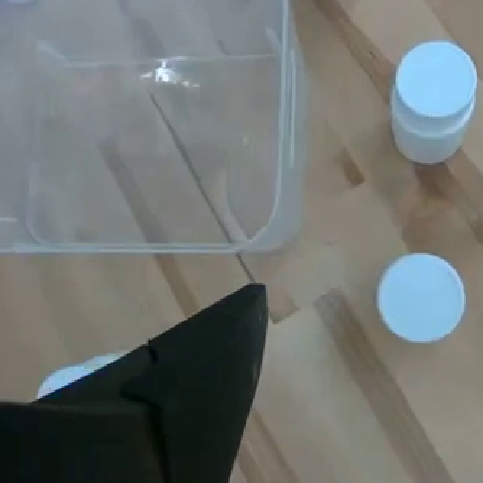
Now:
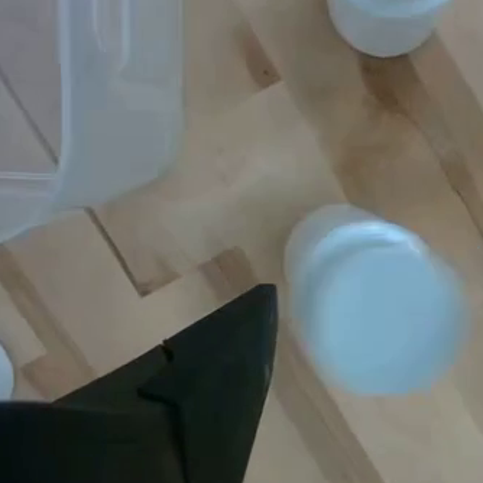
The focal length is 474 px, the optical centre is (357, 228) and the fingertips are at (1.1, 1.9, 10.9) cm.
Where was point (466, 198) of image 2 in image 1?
out of view
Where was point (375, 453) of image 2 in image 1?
[441, 448]
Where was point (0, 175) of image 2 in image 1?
[195, 246]
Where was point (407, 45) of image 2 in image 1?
[443, 155]
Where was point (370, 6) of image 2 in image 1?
[419, 132]
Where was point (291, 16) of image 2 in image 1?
[371, 142]
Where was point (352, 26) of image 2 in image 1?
[408, 146]
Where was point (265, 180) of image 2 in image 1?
[356, 242]
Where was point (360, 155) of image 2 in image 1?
[418, 223]
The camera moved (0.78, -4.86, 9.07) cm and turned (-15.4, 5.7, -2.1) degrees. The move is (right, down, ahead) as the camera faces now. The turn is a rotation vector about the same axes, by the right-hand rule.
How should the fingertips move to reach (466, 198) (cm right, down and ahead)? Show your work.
Match in image 1: out of view, so can't triangulate
Estimated depth ≈ 18.7 cm
Right of the camera = (x - centre x) * depth / focal length = (466 - 357) * 18.7 / 474 = 4.3 cm
Down from the camera = (y - centre y) * depth / focal length = (198 - 228) * 18.7 / 474 = -1.2 cm
From the fingertips = (right, down, depth) - fingertips = (4.3, -1.2, 18.7) - (1.1, 1.9, 10.9) = (3.2, -3.1, 7.8) cm
Between the fingers? no
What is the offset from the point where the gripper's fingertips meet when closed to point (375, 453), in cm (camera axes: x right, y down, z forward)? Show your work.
Match in image 1: (441, 448)
Lens distortion: small
Corrected for the turn = (441, 448) rotated by (15.4, -5.7, 2.1) degrees = (383, 307)
Parallax in y = 307 - 453 = -146 px
Pixels from centre = 307 - 228 = 79 px
Depth = (focal length * move down - pixels from centre * move ahead) / parallax = (474 * (-4.86) - 79 * 9.07) / (-146) = (-2303.64 - 716.53) / (-146) = -3020.17 / (-146) = 20.7 cm
Right of the camera = (x - centre x) * depth / focal length = (375 - 357) * 20.7 / 474 = 0.8 cm
Down from the camera = (y - centre y) * depth / focal length = (453 - 228) * 20.7 / 474 = 9.8 cm
From the fingertips = (right, down, depth) - fingertips = (0.8, 9.8, 20.7) - (1.1, 1.9, 10.9) = (-0.3, 7.9, 9.8) cm
Between the fingers? no
